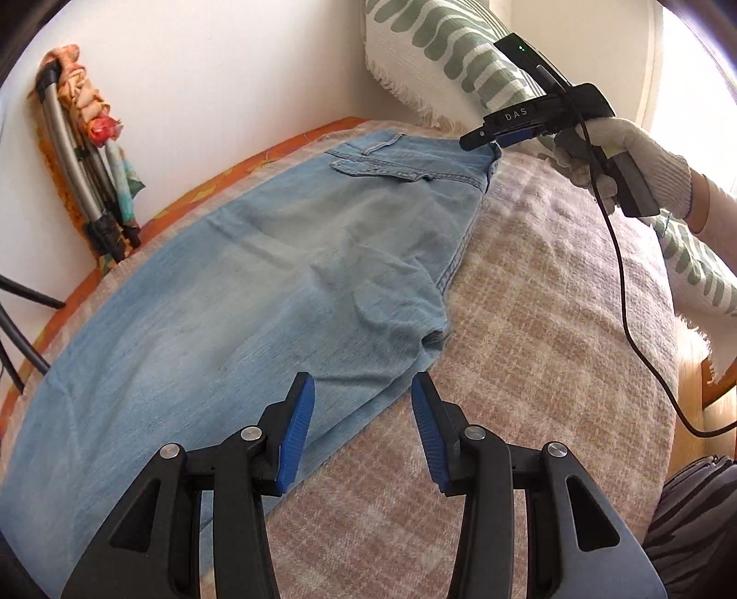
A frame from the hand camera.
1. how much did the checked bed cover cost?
can't tell from the photo
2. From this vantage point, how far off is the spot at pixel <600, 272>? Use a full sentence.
The distance from the camera to the spot at pixel <600, 272> comes out to 18.1 cm.
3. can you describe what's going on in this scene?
a pair of light blue jeans is laid out on a bed with a checked cover, with black gripper jaws in the foreground. at the upper right, a gloved hand holds another black gripper device with a cable, right by the waist of the jeans. there's a white wall behind the bed and bright light coming in from the right.
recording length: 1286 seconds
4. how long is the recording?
the recording is 1286 seconds long.
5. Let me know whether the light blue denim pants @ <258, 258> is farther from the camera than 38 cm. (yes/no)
No.
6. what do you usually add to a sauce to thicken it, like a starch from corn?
cornstarch mixed with cold water
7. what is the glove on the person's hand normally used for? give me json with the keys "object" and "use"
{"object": "glove", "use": "covering and protecting the hand"}
